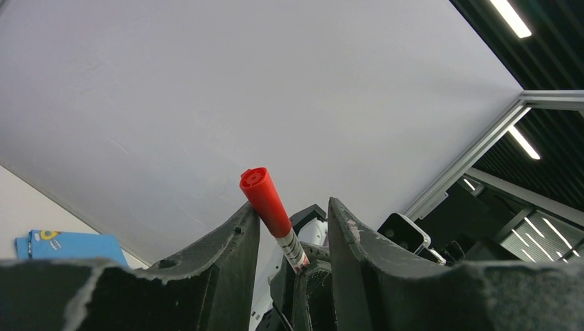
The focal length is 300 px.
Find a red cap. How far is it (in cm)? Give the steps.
Location: (256, 184)
Edge pixels: (254, 208), (279, 197)
Span in pixels = sqrt((279 - 254)^2 + (208 - 197)^2) = 27 px
Physical span: about 1.1 cm
Depth = focal length * physical span / span in pixels = 300 * 1.1 / 27 = 12.2 cm
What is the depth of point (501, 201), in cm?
498.9
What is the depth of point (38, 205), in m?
0.619
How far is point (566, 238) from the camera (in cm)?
406.9
